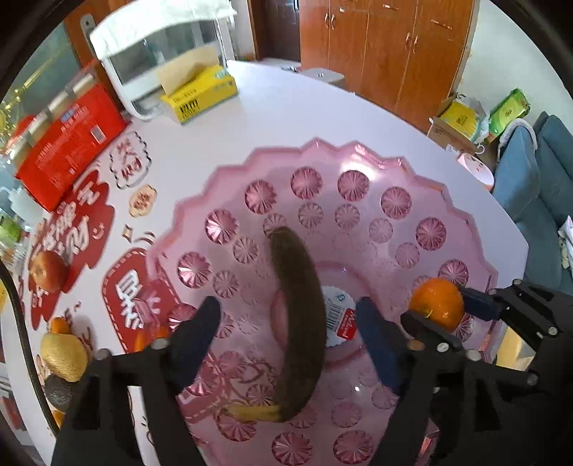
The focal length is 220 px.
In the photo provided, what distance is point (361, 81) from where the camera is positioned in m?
1.338

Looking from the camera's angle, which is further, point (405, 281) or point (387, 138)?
point (387, 138)

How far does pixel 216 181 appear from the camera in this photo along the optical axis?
170 mm

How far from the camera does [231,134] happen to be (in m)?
0.301

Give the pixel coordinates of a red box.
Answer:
(68, 143)

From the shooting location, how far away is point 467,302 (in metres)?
0.113

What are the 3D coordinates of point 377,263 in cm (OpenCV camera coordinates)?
(8.5, 1.9, 18.9)

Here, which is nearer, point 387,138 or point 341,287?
point 341,287

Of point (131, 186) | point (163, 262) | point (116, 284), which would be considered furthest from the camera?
point (131, 186)

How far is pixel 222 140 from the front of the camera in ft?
0.972

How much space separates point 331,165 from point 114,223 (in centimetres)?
29.6

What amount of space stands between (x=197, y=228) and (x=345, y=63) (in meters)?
1.927

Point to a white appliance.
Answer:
(158, 54)

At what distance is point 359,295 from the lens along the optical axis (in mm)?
184

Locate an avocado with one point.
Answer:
(57, 391)

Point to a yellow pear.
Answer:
[64,351]

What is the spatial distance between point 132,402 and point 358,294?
0.867ft

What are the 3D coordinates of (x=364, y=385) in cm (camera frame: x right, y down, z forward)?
(6.3, 11.3, 14.1)

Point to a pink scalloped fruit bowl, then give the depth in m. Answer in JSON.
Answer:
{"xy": [358, 169], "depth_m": 0.183}

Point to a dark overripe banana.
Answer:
[297,315]

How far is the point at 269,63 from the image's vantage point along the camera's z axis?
212.9 cm

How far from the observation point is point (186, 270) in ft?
0.517

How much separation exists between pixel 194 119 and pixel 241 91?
0.397 ft
